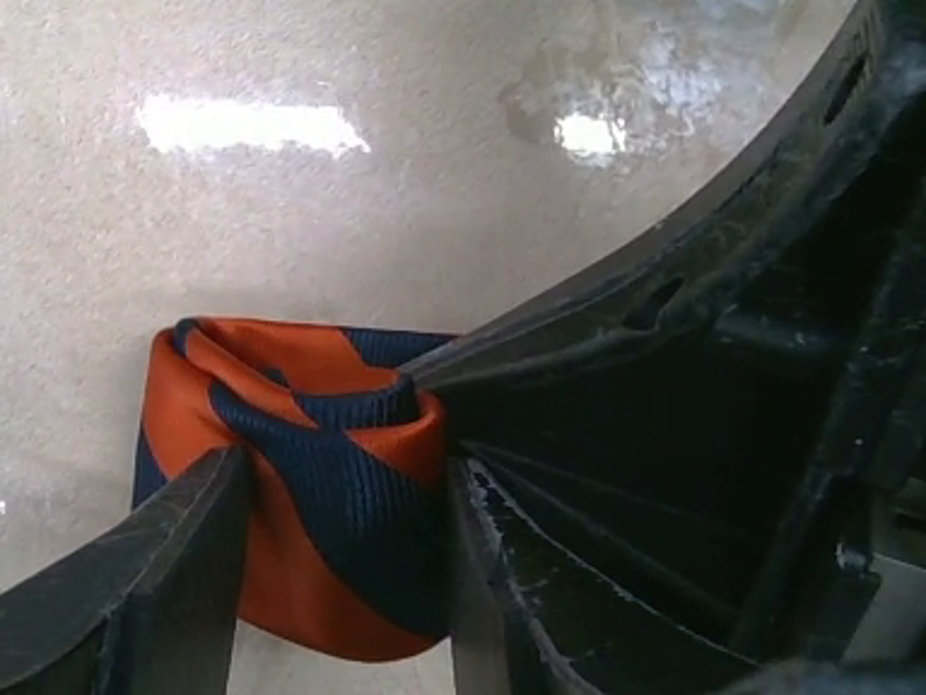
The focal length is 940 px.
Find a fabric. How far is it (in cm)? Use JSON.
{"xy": [346, 536], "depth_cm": 14.2}
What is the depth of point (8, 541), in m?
0.168
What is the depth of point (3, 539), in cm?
16.8
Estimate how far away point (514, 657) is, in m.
0.078
